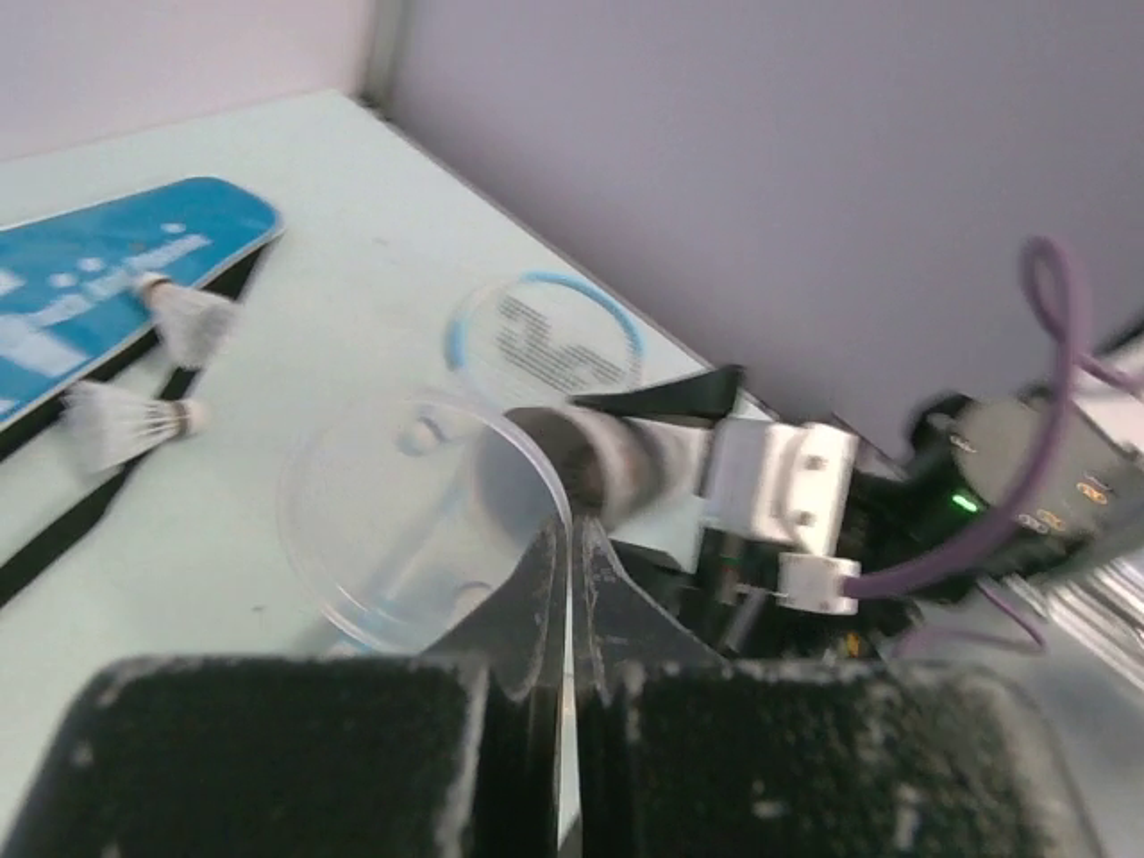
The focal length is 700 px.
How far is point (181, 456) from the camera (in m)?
0.497
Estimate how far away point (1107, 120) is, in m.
0.574
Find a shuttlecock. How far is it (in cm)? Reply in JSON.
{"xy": [192, 317], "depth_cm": 52.4}
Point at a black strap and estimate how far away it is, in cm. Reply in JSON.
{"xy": [74, 526], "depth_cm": 43.7}
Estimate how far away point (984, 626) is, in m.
0.722
